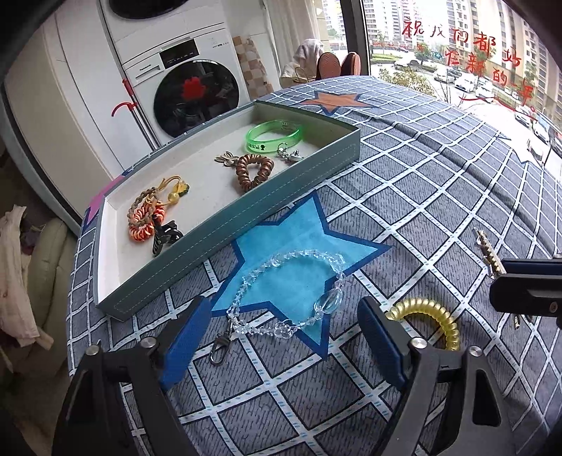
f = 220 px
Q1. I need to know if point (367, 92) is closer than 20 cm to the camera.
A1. No.

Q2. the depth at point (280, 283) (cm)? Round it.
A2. 15 cm.

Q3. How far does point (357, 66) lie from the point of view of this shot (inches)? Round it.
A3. 28 in.

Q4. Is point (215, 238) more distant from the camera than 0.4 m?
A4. No.

